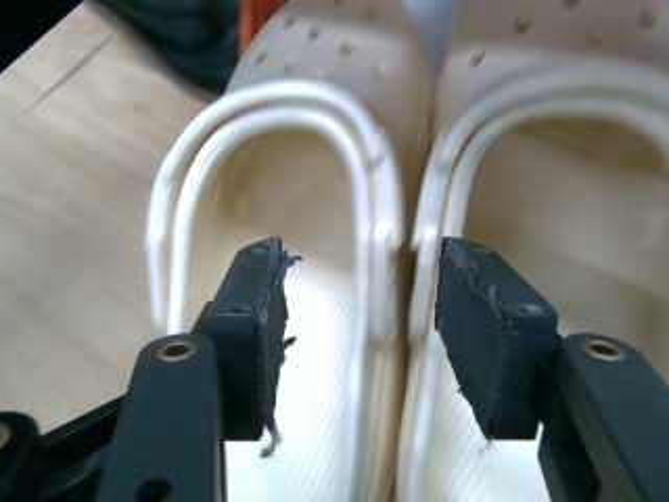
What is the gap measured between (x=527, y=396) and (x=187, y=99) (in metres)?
0.310

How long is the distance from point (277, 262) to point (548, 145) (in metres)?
0.131

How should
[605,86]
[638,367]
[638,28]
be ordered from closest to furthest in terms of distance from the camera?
1. [638,367]
2. [605,86]
3. [638,28]

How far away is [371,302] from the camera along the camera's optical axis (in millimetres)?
140

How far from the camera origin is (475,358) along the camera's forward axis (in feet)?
0.276

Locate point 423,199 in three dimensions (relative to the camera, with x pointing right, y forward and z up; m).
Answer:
(0.027, 0.139, 0.016)

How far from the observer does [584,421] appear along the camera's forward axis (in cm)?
6.1

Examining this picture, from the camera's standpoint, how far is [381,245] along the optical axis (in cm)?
13.6

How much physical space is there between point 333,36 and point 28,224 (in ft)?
0.773

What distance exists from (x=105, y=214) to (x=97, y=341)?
0.281 ft

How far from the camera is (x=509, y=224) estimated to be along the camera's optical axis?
178mm

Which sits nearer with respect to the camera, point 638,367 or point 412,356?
point 638,367

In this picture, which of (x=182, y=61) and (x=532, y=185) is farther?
(x=182, y=61)

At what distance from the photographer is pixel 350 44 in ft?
0.638

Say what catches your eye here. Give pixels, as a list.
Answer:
- clogs (406, 210)

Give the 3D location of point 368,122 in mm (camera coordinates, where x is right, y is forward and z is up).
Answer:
(10, 134, 38)

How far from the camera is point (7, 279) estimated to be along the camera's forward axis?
0.902 feet

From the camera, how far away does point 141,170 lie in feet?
0.972
